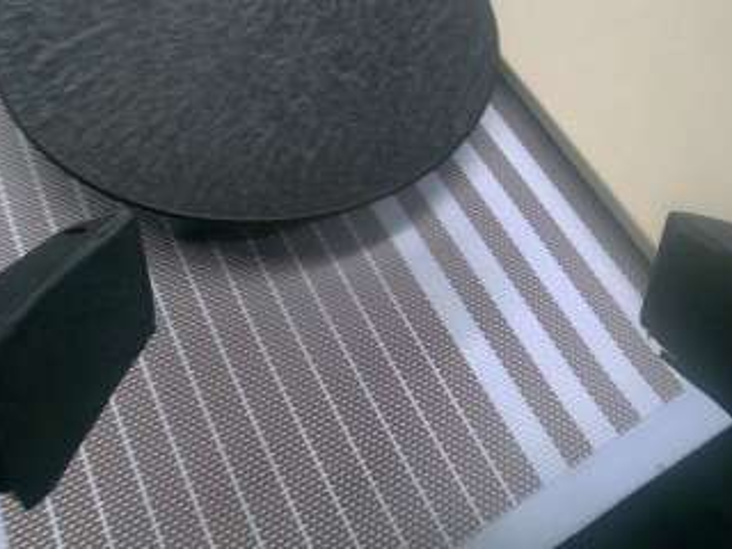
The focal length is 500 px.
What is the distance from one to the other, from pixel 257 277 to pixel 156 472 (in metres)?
0.072

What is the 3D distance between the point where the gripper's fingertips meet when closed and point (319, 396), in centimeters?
7.9

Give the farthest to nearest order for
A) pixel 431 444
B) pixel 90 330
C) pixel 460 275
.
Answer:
pixel 460 275 > pixel 431 444 > pixel 90 330

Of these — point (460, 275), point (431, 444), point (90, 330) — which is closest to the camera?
point (90, 330)

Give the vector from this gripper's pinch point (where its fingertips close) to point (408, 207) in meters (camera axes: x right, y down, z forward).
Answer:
(0.013, -0.023, 0.096)

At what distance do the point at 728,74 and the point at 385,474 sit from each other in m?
0.260

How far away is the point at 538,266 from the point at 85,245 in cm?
16.9

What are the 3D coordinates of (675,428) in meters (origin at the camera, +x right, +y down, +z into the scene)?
(0.111, 0.056, 0.177)

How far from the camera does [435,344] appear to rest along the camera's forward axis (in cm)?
18.1

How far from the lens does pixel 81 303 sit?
67 mm

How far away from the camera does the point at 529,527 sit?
158 millimetres

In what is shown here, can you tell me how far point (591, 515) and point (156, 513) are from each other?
0.451 feet

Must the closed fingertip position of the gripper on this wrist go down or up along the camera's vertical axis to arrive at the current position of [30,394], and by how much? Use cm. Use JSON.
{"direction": "down", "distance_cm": 1.9}

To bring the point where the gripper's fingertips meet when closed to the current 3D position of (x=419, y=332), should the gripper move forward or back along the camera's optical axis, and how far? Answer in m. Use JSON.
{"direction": "forward", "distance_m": 0.074}

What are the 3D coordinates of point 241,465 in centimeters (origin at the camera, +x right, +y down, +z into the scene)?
(-3.9, 6.1, 15.7)

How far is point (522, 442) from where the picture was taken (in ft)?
0.555

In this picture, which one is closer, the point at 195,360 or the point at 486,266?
the point at 195,360

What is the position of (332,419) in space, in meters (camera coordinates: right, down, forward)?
(-0.011, 0.049, 0.166)

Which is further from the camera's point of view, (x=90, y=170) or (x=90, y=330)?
(x=90, y=170)

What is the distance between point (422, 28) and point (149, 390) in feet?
0.622

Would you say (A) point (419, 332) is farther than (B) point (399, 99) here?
No

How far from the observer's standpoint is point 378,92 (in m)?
0.209

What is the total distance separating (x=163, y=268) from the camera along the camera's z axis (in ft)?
0.597

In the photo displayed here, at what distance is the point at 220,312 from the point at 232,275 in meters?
0.015

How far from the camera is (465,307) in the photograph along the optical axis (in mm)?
188

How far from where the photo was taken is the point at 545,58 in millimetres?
243

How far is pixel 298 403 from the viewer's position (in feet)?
0.548
